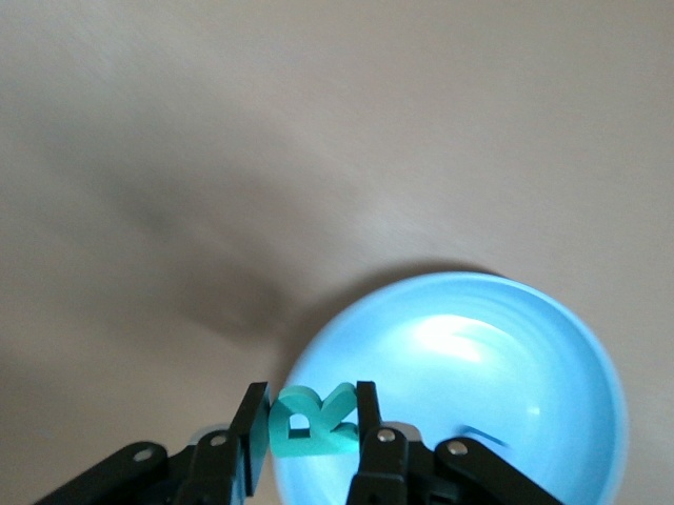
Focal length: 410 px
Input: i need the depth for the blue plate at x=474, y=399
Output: approx. 24.4 centimeters
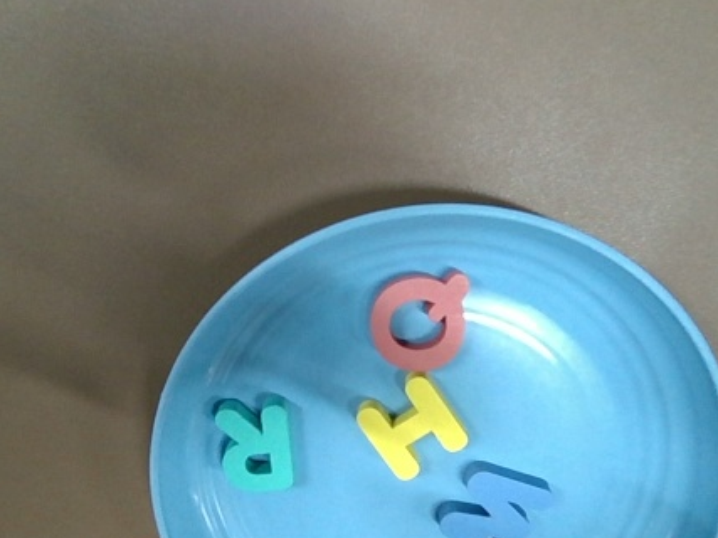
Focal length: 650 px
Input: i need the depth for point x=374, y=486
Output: approx. 23.6 centimeters
